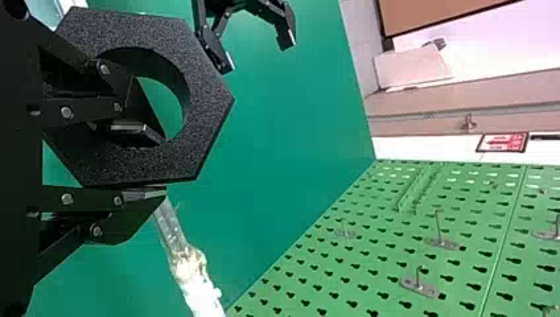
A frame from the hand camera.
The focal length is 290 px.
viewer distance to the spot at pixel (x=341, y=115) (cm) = 106
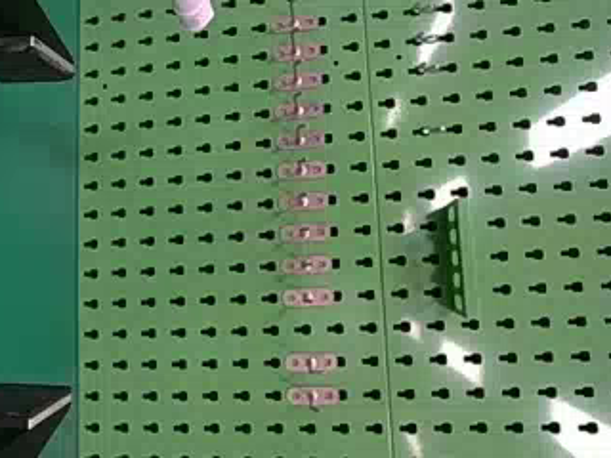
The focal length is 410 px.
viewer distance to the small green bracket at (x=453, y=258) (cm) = 59
